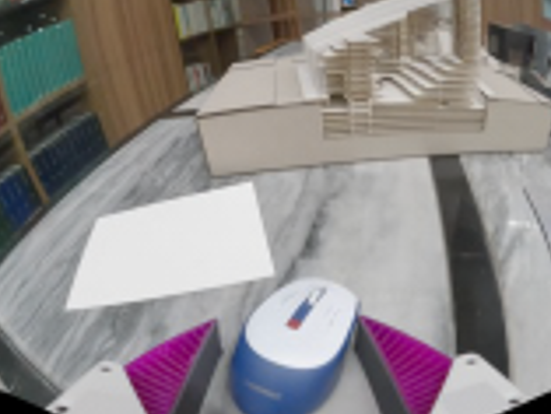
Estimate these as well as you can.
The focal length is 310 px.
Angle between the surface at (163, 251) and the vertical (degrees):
89
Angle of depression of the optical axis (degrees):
36
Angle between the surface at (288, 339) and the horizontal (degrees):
11
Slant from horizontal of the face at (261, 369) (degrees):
54
